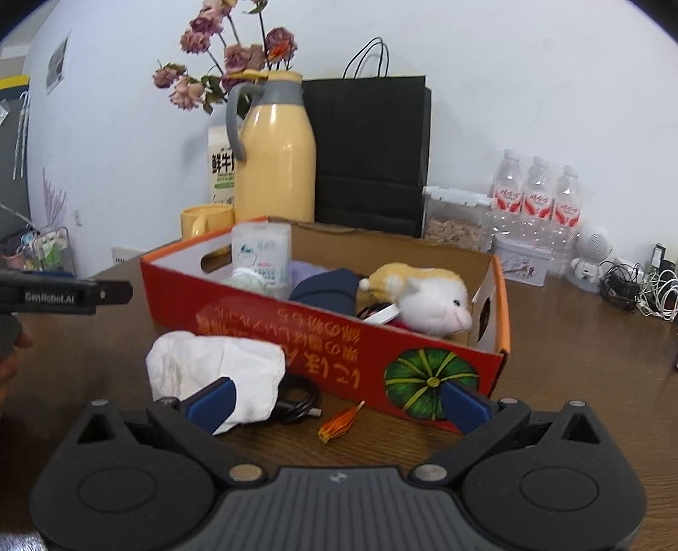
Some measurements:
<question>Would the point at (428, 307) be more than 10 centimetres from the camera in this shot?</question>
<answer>yep</answer>
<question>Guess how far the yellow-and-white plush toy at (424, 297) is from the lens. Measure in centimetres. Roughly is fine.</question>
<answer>24</answer>
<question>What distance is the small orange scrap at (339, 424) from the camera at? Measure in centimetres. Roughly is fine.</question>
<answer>19</answer>
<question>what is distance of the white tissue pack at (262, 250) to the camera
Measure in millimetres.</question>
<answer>320</answer>
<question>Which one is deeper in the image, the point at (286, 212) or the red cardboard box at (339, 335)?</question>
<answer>point at (286, 212)</answer>
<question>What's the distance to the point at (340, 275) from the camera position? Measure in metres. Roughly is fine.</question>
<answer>0.32</answer>
